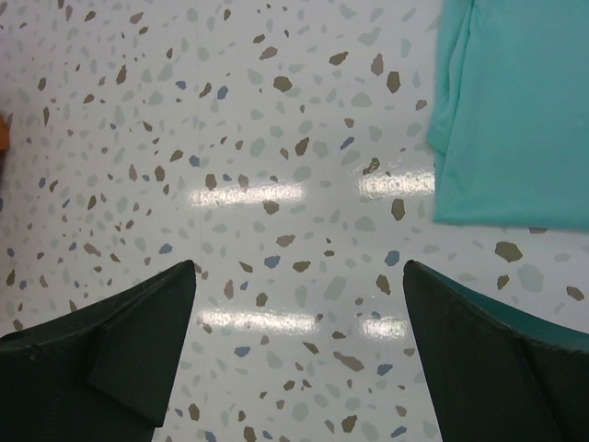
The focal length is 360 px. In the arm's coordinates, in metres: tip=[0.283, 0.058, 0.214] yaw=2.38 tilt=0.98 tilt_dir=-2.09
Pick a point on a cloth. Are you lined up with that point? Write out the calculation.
Cloth: pixel (508, 133)
Spot straight below the gripper: (374, 258)
Offset right in the image ~ 0.112 m
Offset up in the image ~ 0.100 m
Image right, in the arm's axes = (cos(yaw), sin(yaw)) = (cos(2.38), sin(2.38)) = (-0.724, 0.690)
Image up, in the arm's axes = (-sin(yaw), cos(yaw)) = (-0.690, -0.724)
Move = offset right * image right + offset up * image up = 0.112 * (-0.724, 0.690) + 0.100 * (-0.690, -0.724) = (-0.150, 0.005) m
Goal = tip + move = (0.283, 0.058) + (-0.150, 0.005) = (0.133, 0.063) m
Distance to move = sqrt((-0.150)**2 + 0.005**2) = 0.150 m
Lined up (within 0.02 m)? 0.150 >= 0.02, so no
